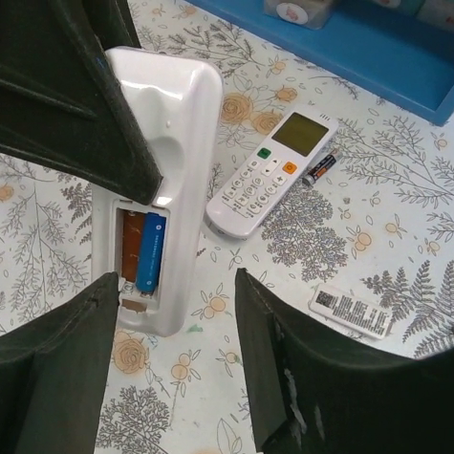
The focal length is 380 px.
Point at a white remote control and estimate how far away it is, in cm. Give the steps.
Location: (268, 174)
Edge pixels: (253, 153), (290, 186)
Apparent span = sqrt((290 - 253)^2 + (186 - 153)^2) = 50 px
Real span: about 4.5 cm
Depth = focal length * real span / apparent span = 380 * 4.5 / 50 = 34.2 cm
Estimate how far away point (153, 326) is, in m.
0.183
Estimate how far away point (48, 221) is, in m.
0.363
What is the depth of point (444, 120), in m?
0.326
